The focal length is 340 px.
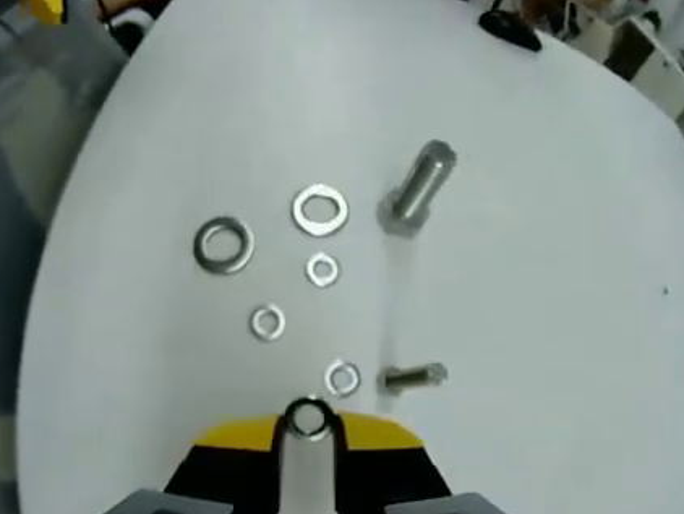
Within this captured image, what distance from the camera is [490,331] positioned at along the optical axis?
0.656ft

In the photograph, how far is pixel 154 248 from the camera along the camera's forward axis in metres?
0.184

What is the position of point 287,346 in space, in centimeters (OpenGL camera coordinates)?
(-2.8, -4.7, -17.7)

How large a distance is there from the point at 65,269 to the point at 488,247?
0.283 meters

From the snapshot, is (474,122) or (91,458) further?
(474,122)

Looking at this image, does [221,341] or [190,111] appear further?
[190,111]

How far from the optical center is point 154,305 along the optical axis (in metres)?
0.171

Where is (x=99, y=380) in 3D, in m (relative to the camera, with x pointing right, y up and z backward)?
(-0.134, -0.070, -0.148)

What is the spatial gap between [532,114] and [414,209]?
234mm

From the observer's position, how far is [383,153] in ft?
0.786

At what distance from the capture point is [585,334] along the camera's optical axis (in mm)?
214

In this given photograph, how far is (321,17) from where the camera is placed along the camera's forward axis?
1.024 feet

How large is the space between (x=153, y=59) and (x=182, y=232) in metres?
0.204

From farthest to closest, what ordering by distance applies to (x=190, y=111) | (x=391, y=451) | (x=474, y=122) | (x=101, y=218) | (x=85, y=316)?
1. (x=474, y=122)
2. (x=190, y=111)
3. (x=101, y=218)
4. (x=85, y=316)
5. (x=391, y=451)

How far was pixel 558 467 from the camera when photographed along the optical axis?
0.172 m

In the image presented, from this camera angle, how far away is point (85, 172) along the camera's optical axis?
0.196m

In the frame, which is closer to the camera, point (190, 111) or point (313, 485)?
point (313, 485)

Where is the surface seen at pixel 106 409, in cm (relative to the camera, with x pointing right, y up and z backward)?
(-12.7, -8.5, -14.3)

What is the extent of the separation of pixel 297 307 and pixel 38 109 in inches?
10.76

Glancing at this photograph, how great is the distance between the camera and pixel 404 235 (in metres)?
0.215

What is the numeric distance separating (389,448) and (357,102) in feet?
0.813

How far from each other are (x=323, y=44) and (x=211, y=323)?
273 mm

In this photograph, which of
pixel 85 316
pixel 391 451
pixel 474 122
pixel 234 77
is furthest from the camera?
pixel 474 122
